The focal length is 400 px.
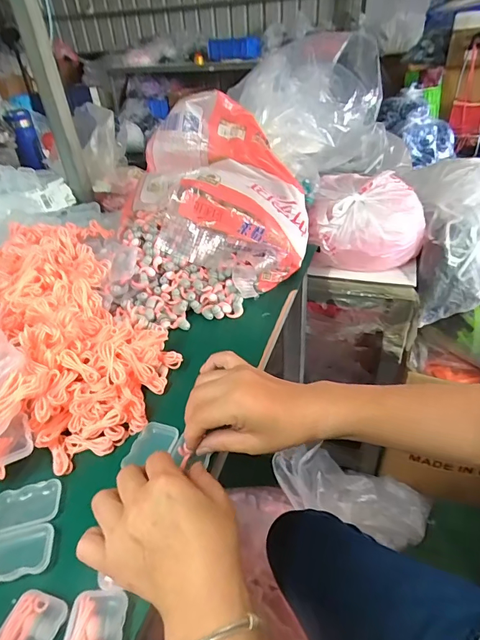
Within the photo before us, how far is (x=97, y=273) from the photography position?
0.52 metres

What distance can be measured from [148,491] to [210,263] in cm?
37.9

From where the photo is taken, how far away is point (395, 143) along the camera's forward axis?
92.9 cm

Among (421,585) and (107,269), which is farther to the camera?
(107,269)

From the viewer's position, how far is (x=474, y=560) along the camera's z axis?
962 millimetres

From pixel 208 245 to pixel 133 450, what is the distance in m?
0.31

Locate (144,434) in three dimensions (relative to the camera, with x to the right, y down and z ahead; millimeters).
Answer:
(-91, 109, 382)

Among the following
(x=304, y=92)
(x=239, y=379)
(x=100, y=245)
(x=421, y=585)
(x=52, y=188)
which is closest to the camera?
(x=239, y=379)

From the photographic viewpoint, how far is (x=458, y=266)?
690 millimetres

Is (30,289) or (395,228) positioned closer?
(30,289)

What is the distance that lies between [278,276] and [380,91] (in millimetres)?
623

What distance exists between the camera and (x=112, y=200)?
0.83 meters

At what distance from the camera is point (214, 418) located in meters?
0.32

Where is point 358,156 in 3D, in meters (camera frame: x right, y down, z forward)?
(0.285, -0.394, 0.969)

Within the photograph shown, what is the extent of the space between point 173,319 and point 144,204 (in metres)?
0.20

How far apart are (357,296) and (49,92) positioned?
2.126 ft

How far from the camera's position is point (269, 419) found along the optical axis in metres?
0.32

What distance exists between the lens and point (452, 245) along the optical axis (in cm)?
73.8

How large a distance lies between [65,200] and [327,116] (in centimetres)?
61.6

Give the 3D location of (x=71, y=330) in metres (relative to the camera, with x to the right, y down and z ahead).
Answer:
(-0.171, 0.011, 0.409)

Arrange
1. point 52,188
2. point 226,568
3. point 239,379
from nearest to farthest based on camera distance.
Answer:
point 226,568 → point 239,379 → point 52,188

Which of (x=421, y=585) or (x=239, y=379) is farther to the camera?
(x=421, y=585)

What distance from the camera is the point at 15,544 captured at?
1.024 ft
